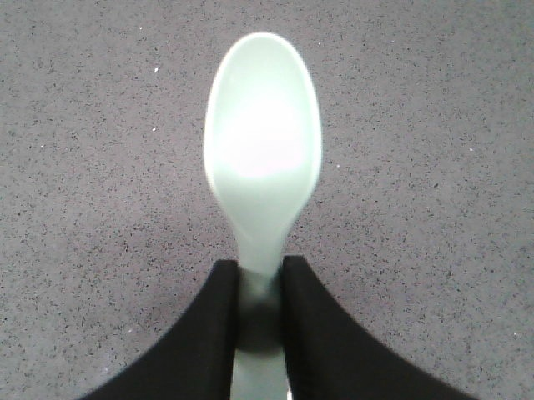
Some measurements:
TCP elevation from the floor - 0.274 m
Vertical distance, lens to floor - 0.397 m
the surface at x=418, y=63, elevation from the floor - 0.000 m
